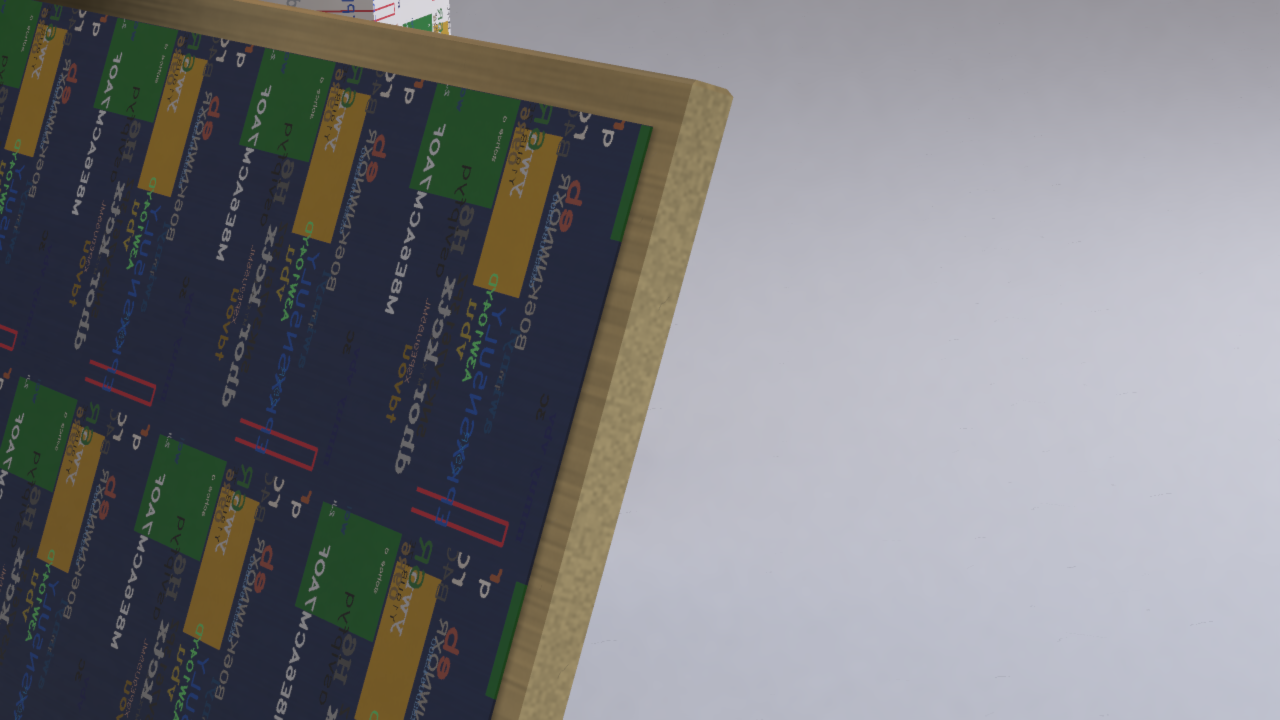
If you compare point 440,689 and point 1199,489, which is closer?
point 440,689

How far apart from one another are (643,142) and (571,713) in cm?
40.6

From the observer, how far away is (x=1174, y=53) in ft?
7.924

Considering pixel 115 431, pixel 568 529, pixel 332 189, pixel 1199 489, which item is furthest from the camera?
pixel 1199 489

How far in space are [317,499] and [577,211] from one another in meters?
0.091

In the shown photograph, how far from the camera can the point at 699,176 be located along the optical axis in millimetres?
737

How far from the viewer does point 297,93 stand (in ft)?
2.832

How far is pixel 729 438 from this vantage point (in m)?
1.457

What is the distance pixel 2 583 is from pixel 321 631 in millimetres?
150

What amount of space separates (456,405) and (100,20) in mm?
212

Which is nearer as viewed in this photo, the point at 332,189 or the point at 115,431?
the point at 332,189

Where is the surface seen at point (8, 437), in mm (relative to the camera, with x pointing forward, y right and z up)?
(948, -132, -16)

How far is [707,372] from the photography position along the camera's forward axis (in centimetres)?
157.1

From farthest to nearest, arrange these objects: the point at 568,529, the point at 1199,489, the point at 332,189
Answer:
the point at 1199,489 > the point at 332,189 > the point at 568,529

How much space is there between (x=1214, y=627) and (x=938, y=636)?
0.237 ft

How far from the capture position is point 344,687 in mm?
790

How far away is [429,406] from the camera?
2.581 feet

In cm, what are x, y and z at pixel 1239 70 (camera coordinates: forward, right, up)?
(233.2, 30.9, 14.9)

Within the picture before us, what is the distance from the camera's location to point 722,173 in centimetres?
204.6

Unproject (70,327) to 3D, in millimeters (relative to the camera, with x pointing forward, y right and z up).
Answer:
(933, -118, 7)

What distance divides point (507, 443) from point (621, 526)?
578mm

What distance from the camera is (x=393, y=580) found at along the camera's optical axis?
78.4cm
